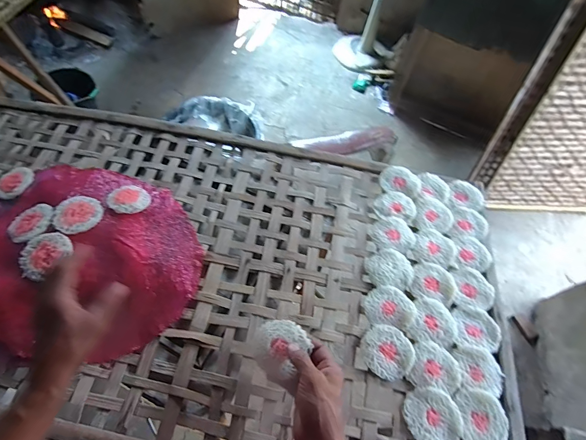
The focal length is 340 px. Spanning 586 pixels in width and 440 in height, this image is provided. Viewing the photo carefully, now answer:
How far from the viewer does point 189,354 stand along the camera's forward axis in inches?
18.90

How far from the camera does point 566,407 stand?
47.22 inches

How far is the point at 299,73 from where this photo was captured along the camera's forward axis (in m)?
2.193

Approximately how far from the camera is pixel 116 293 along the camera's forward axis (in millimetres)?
408

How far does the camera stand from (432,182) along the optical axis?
714 millimetres

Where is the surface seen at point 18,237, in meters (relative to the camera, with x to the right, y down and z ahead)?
(-0.451, 0.029, 0.514)

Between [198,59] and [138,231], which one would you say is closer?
[138,231]

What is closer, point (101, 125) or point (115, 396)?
point (115, 396)

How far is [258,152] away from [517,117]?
4.155 feet

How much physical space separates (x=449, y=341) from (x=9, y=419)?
584 millimetres

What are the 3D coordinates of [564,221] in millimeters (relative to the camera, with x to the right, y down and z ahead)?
(1321, 20, 1810)

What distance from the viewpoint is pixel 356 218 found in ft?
2.163

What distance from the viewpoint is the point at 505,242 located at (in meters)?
1.734

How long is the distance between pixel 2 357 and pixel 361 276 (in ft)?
1.891

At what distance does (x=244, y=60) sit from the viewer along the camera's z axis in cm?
219.8

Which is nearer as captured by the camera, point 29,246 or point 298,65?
point 29,246

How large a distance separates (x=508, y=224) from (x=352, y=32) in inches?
60.99

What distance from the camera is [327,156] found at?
2.429 feet

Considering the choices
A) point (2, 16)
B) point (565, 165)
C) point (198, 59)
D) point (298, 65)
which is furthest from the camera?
point (198, 59)

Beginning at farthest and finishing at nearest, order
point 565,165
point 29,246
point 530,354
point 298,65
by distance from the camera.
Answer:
point 298,65
point 565,165
point 530,354
point 29,246

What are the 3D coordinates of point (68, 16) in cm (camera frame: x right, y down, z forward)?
(-143.0, -128.0, 213.5)

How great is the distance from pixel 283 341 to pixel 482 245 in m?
0.419

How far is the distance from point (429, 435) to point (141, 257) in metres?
0.497
